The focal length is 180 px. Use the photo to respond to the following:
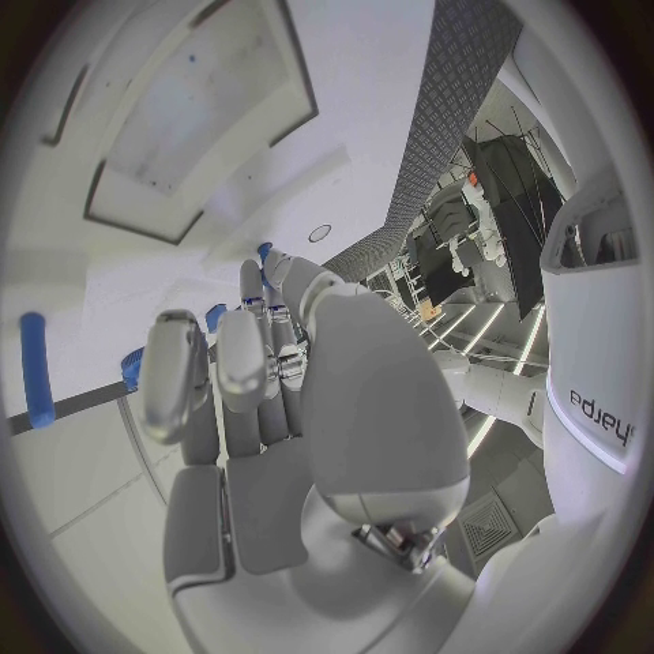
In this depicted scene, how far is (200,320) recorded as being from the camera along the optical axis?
0.17 metres

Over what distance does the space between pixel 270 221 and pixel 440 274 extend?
9.169ft

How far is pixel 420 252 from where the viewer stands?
225.5 centimetres

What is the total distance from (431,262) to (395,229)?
2.48 m

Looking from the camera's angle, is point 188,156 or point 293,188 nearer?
point 188,156

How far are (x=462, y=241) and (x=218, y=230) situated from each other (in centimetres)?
250.8

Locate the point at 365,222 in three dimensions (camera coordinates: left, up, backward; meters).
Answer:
(-0.052, 0.096, -0.197)

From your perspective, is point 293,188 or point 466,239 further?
point 466,239

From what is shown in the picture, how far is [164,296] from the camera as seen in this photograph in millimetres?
105

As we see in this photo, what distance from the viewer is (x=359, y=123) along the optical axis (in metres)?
0.07

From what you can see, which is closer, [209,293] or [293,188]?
[293,188]

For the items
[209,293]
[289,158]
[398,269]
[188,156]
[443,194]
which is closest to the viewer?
[188,156]

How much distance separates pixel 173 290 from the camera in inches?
4.25

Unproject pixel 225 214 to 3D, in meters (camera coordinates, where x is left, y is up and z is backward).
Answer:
(0.050, 0.047, -0.083)

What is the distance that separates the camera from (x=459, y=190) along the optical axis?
3.471 feet

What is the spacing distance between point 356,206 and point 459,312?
365.9cm

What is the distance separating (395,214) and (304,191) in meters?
0.18

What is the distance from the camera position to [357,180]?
12.0 centimetres

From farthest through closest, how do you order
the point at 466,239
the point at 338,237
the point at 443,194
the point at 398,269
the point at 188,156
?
the point at 398,269 → the point at 466,239 → the point at 443,194 → the point at 338,237 → the point at 188,156

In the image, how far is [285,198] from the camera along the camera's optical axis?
0.10 m

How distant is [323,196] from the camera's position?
0.379ft

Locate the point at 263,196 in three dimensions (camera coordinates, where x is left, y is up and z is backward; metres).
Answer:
(0.031, 0.056, -0.088)
